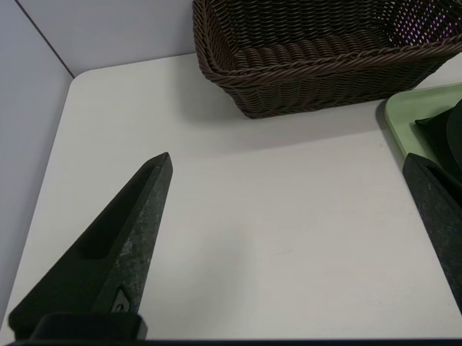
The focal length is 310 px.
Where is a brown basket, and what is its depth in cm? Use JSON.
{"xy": [276, 49], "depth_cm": 45.2}
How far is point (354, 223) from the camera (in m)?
0.315
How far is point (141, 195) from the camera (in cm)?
9.3
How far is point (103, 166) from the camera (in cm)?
38.2
